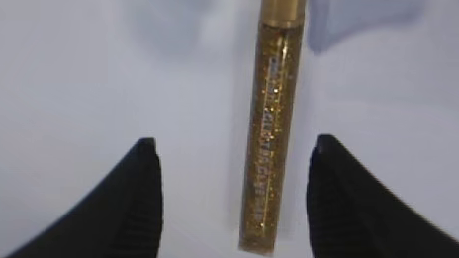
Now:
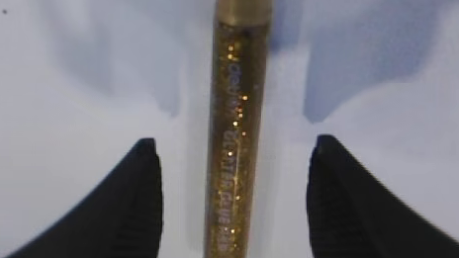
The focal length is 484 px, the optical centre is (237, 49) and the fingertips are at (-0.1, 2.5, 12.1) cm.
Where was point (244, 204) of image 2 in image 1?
[277, 179]
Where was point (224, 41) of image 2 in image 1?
[266, 39]
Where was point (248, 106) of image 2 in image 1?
[283, 93]
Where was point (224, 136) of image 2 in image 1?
[263, 118]
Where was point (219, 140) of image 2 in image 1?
[258, 121]
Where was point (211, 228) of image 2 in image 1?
[248, 200]
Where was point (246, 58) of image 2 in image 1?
[283, 53]
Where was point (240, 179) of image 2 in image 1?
[275, 156]
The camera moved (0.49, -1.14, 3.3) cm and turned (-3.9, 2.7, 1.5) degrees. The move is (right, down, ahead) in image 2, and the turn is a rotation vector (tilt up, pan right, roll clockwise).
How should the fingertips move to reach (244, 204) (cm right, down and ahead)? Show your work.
Match in image 1: (277, 179)
Lens distortion: small
Without the rotation = (277, 179) rotated by (3.9, -2.7, -1.5) degrees = (257, 143)
Parallax in y = 143 - 204 = -61 px
Pixels from centre = 143 - 49 = 94 px
Depth = (focal length * move down - pixels from centre * move ahead) / parallax = (484 * (-1.14) - 94 * 3.3) / (-61) = (-551.76 - 310.2) / (-61) = -861.96 / (-61) = 14.1 cm
Right of the camera = (x - centre x) * depth / focal length = (244 - 237) * 14.1 / 484 = 0.2 cm
Down from the camera = (y - centre y) * depth / focal length = (204 - 49) * 14.1 / 484 = 4.5 cm
Offset = (right, down, depth) - fingertips = (0.2, 4.5, 14.1) - (-0.1, 2.5, 12.1) = (0.3, 2.0, 2.0) cm
Between the fingers? no
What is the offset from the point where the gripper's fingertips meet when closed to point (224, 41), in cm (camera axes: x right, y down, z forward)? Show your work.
Match in image 1: (266, 39)
Lens distortion: small
Without the rotation = (266, 39) rotated by (3.9, -2.7, -1.5) degrees = (243, 6)
Parallax in y = 6 - 41 = -35 px
Pixels from centre = 6 - 49 = -43 px
Depth = (focal length * move down - pixels from centre * move ahead) / parallax = (484 * (-1.14) - (-43) * 3.3) / (-35) = (-551.76 - (-141.9)) / (-35) = -409.86 / (-35) = 11.7 cm
Right of the camera = (x - centre x) * depth / focal length = (224 - 237) * 11.7 / 484 = -0.3 cm
Down from the camera = (y - centre y) * depth / focal length = (41 - 49) * 11.7 / 484 = -0.2 cm
Offset = (right, down, depth) - fingertips = (-0.3, -0.2, 11.7) - (-0.1, 2.5, 12.1) = (-0.2, -2.7, -0.4) cm
Between the fingers? no
